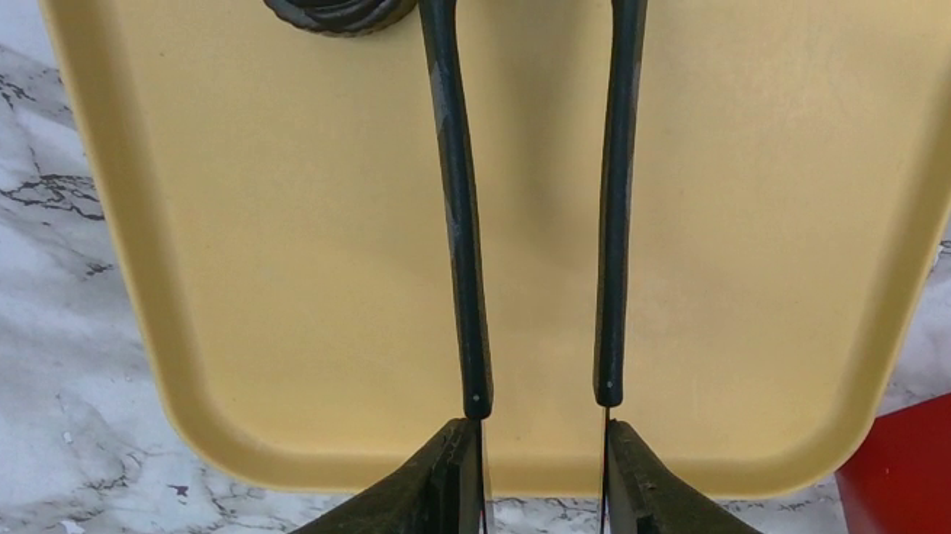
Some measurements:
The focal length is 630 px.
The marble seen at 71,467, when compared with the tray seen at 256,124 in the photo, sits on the left.
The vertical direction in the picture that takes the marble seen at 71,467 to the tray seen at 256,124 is up.
